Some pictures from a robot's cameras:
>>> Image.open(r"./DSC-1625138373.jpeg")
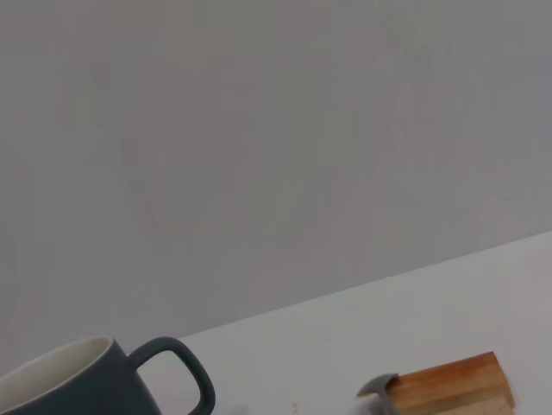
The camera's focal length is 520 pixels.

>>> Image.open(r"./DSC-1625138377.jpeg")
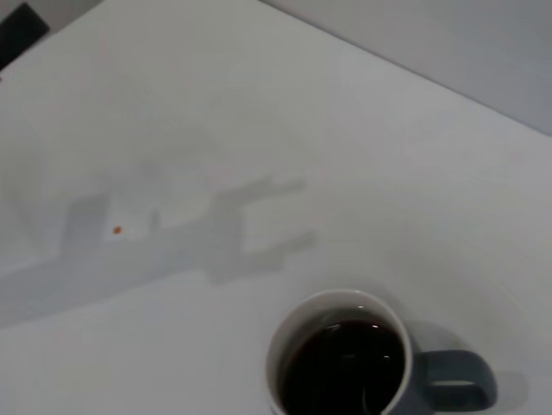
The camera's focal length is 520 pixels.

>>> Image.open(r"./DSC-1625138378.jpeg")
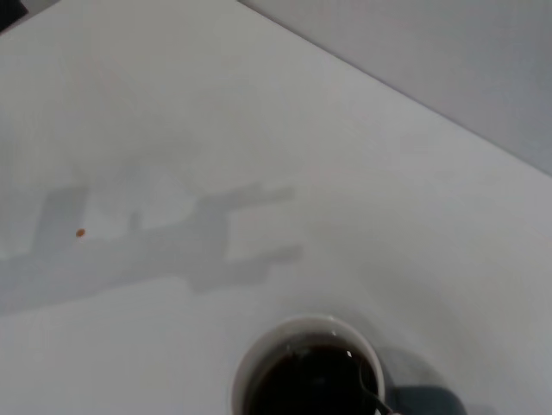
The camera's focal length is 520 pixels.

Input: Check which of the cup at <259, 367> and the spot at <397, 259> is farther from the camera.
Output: It would be the spot at <397, 259>.
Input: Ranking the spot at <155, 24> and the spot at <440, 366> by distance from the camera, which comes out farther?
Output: The spot at <155, 24> is the more distant one.
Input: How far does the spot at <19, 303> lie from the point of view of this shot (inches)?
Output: Approximately 17.4 in.
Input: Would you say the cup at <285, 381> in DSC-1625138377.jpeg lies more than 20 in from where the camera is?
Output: no
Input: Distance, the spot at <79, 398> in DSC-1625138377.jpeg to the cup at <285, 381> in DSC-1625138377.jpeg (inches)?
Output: They're about 7.6 in apart.
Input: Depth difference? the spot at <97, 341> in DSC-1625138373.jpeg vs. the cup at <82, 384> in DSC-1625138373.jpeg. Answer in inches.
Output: The spot at <97, 341> in DSC-1625138373.jpeg sits 2.1 in further back.
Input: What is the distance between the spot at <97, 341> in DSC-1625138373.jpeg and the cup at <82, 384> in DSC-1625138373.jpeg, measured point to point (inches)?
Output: My estimate is 2.1 in.
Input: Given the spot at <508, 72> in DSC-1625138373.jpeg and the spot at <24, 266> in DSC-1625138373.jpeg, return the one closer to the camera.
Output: The spot at <508, 72> in DSC-1625138373.jpeg sits closer.
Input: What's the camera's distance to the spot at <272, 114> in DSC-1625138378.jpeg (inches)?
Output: About 20.1 in from the camera.
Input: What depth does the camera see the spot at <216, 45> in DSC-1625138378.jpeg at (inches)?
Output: Around 23.6 in.
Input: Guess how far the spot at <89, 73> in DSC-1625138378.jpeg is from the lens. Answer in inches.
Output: It's roughly 24.6 in from the lens.
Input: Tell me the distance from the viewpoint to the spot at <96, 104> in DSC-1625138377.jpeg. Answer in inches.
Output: 24.8 in, roughly.
